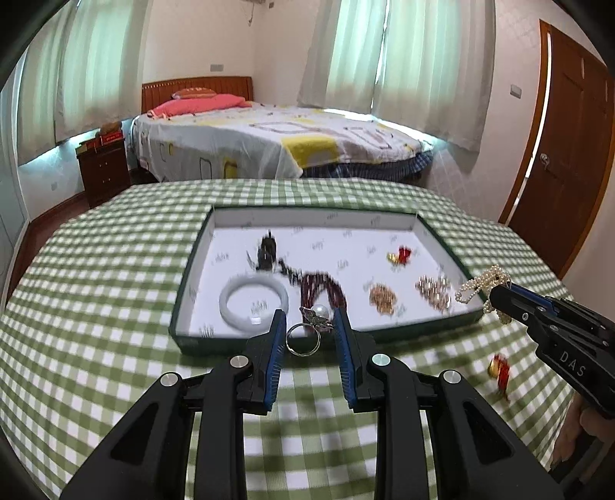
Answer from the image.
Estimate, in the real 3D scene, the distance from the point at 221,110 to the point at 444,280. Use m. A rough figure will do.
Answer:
2.12 meters
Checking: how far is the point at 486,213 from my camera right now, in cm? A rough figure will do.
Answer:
143 centimeters
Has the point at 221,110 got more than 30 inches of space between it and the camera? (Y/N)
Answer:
Y
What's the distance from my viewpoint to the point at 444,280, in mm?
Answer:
259 millimeters
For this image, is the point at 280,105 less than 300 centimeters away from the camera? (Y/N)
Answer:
Y
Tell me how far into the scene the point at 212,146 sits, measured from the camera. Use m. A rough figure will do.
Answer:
0.73 meters
